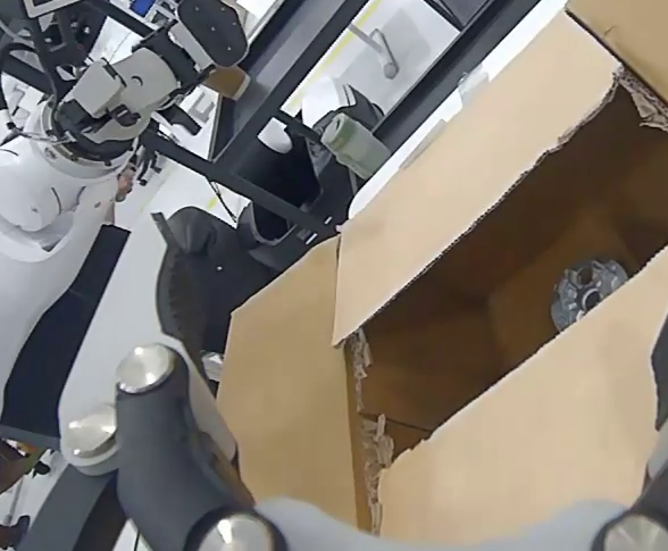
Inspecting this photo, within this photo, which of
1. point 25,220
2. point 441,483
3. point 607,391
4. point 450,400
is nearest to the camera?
point 607,391

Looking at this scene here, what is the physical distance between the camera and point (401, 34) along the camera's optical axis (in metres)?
1.943

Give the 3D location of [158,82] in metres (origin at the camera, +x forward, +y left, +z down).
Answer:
(0.429, 0.132, -0.139)

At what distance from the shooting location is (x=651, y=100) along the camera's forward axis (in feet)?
0.727

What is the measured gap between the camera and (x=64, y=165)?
49.2 cm

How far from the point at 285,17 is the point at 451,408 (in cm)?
75.2

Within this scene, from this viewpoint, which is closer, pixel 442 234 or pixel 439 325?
pixel 442 234

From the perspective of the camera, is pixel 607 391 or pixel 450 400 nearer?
pixel 607 391

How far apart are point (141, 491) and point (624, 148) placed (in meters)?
0.388

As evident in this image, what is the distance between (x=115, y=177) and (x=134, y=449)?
495 mm

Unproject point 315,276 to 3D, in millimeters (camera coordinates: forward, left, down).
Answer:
(425, 13, 5)

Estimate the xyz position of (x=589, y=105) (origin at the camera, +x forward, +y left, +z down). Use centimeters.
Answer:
(24.3, -12.1, -7.7)

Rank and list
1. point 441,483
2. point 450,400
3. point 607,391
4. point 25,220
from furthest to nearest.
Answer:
point 25,220, point 450,400, point 441,483, point 607,391

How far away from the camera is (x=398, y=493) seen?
28.9 centimetres

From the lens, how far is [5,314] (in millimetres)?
591

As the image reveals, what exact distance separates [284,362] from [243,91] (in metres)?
0.636

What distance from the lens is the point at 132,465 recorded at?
8.2cm

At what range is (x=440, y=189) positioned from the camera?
1.073 ft

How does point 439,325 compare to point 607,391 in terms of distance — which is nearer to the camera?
point 607,391

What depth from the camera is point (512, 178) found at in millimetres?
266

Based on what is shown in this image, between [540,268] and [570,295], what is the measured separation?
0.100 meters

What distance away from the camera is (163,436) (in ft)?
0.274

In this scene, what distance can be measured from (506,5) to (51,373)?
925 mm
